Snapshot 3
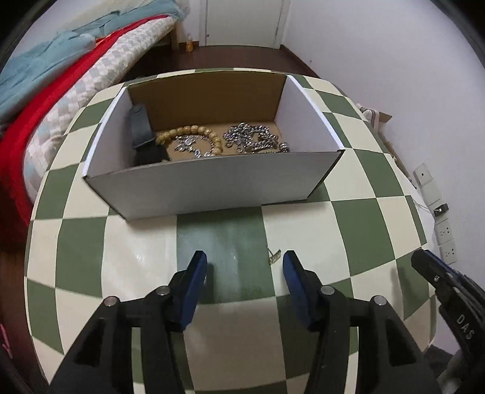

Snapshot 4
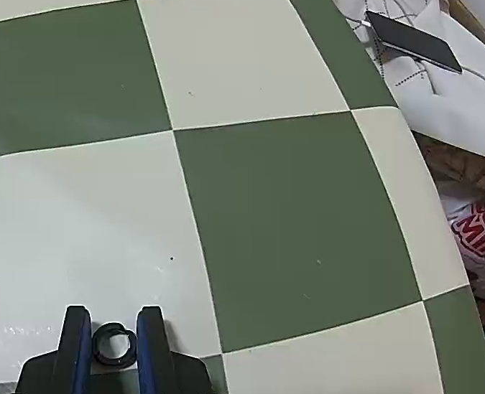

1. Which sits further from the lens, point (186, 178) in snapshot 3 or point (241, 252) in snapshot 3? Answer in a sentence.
Point (241, 252) in snapshot 3 is farther.
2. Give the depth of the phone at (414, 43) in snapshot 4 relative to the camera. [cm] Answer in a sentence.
Its depth is about 58.1 cm.
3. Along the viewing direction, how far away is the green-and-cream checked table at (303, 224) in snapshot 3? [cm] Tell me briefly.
About 16.2 cm.
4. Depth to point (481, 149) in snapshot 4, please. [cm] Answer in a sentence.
The camera is 45.1 cm from point (481, 149) in snapshot 4.
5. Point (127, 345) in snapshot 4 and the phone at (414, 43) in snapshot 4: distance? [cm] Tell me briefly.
60.3 cm
